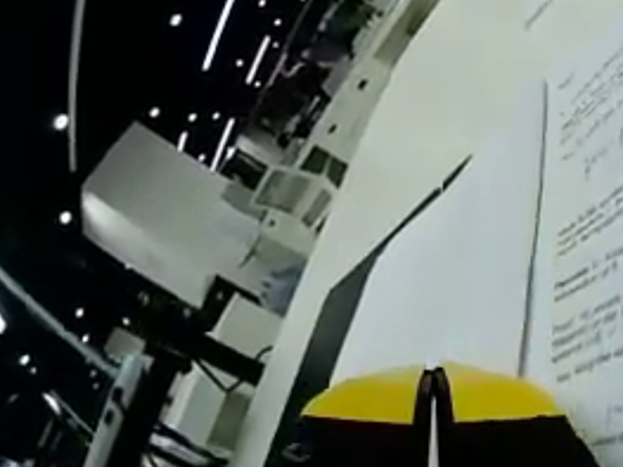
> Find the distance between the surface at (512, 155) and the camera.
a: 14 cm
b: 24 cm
b
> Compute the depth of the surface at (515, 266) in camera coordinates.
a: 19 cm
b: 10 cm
a
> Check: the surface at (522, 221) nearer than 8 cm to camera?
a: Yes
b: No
b
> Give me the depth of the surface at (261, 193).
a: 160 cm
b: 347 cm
b
